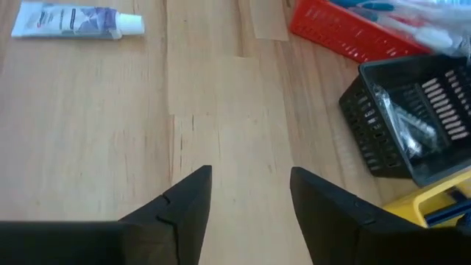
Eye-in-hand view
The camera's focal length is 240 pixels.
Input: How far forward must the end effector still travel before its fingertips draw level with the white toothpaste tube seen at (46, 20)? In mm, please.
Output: Along where the gripper points, the separation between its tips and the white toothpaste tube seen at (46, 20) is 118 mm.
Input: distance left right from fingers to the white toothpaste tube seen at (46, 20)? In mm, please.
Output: Laterally, the white toothpaste tube seen at (46, 20) lies away from the gripper tips by 163 mm left.
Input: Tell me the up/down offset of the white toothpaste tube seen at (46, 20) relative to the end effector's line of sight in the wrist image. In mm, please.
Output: From the hand camera's perspective, the white toothpaste tube seen at (46, 20) is offset from the gripper centerline by 74 mm up.
